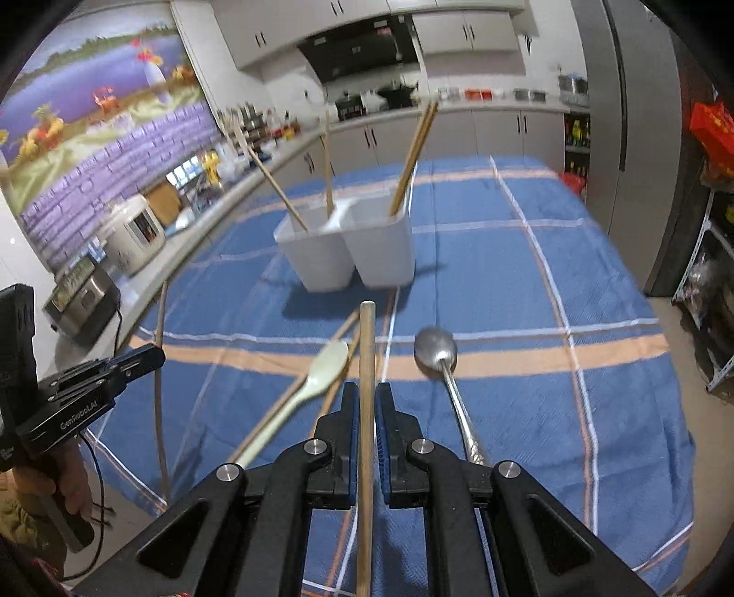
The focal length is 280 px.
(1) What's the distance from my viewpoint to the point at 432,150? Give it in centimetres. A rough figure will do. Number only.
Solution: 187
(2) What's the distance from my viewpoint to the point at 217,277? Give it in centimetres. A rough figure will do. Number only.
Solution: 49
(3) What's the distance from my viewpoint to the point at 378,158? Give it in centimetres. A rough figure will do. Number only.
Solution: 201
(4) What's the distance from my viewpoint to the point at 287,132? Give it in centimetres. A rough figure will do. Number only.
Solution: 207
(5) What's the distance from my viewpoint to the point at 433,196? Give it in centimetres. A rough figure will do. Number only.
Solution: 47
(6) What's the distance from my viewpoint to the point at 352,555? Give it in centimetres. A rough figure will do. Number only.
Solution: 15
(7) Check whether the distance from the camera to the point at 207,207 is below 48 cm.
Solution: no
